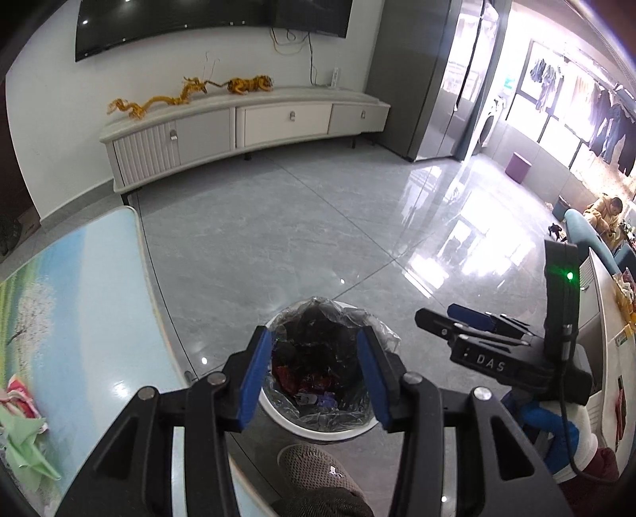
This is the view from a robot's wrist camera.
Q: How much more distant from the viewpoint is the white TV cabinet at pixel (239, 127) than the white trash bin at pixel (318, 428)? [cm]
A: 70.3 centimeters
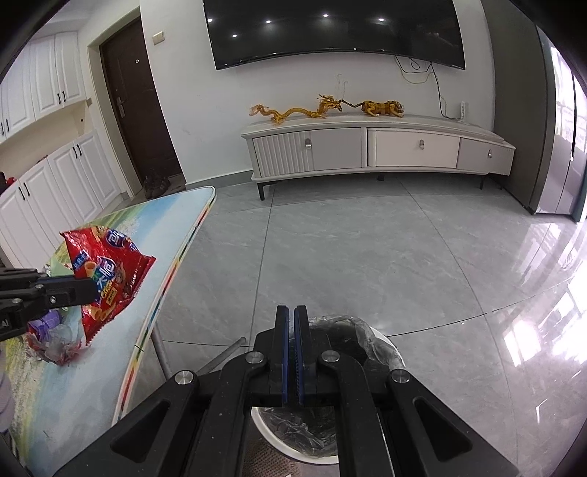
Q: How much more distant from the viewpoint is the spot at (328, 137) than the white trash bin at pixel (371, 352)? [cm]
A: 71.0 centimeters
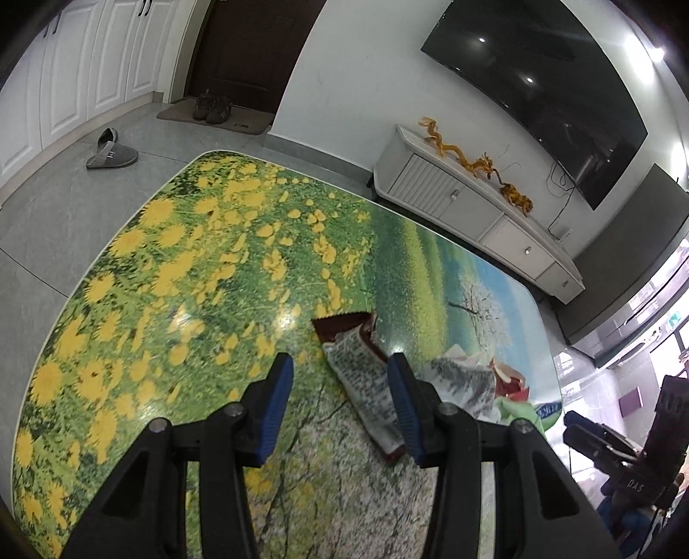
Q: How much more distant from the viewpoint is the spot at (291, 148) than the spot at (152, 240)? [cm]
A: 108.5 centimeters
